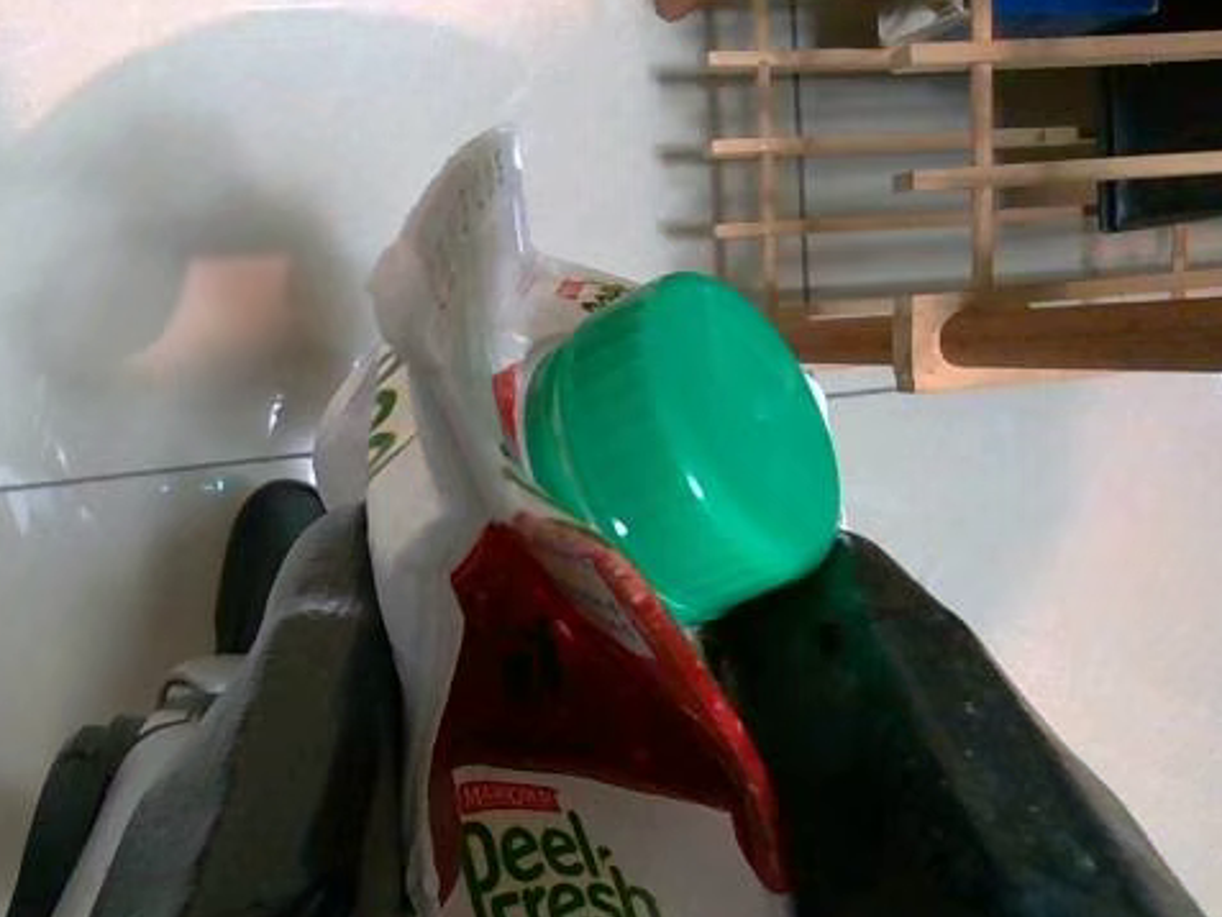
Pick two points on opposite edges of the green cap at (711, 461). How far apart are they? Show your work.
Actual size ≈ 2.4 cm
Edge pixels: (580, 330), (814, 564)
Apparent size = sqrt((814 - 580)^2 + (564 - 330)^2) = 331 px
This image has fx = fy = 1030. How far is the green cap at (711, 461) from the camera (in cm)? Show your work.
Distance from the camera = focal length * actual size / apparent size = 1030 * 2.4 / 331 = 7.5 cm
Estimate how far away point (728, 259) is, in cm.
64.4
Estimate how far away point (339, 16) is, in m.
0.592
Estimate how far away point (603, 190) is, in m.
0.627
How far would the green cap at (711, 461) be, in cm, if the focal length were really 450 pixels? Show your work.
Distance from the camera = focal length * actual size / apparent size = 450 * 2.4 / 331 = 3.3 cm
